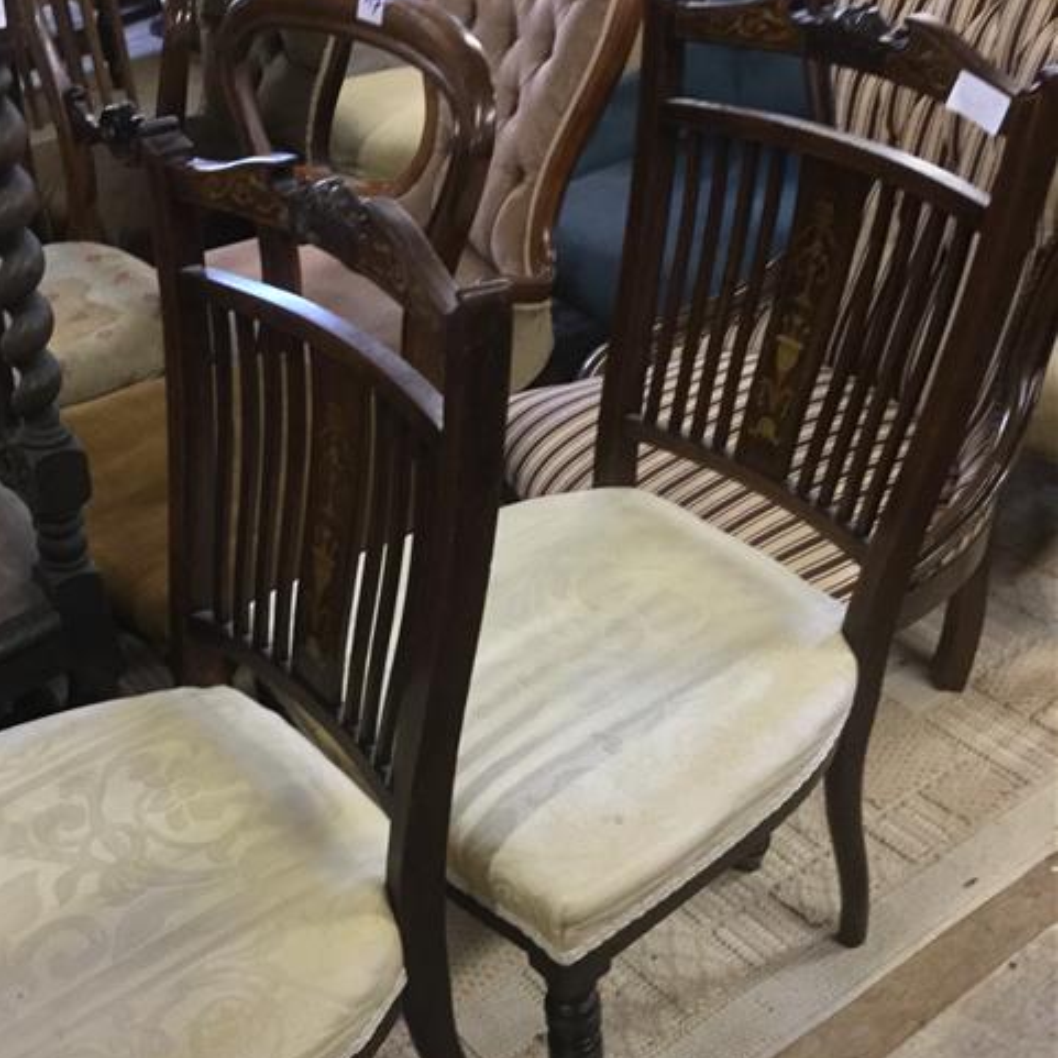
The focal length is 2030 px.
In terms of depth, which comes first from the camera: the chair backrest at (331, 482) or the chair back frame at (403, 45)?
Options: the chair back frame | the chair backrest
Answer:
the chair backrest
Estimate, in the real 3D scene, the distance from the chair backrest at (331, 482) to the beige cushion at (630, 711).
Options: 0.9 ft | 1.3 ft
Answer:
1.3 ft
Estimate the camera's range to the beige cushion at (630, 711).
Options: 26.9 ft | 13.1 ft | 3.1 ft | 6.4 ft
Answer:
6.4 ft
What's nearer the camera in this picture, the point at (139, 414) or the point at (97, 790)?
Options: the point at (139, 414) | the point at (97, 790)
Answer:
the point at (97, 790)
